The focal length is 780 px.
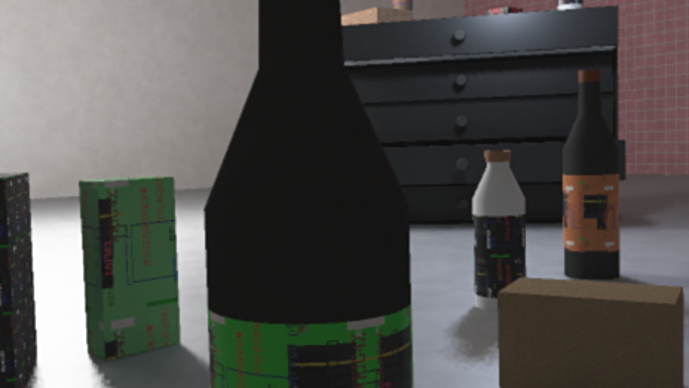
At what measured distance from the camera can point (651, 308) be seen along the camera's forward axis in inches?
23.78

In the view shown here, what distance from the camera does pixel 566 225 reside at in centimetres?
117.7

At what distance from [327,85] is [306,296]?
73mm

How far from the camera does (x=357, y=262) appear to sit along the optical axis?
0.845 feet

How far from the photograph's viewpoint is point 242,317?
0.855 ft

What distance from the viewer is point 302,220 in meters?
0.252

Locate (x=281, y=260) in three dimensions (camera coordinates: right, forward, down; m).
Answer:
(-0.021, 0.254, 0.022)

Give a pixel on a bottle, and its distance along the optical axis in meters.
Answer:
(308, 280), 0.254 meters

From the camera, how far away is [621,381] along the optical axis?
24.30 inches

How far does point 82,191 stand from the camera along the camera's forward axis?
0.768m

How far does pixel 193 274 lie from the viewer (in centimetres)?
126.7

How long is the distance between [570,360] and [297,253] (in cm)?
44.0

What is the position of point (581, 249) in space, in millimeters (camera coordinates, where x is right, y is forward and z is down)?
(338, 1157, 79)
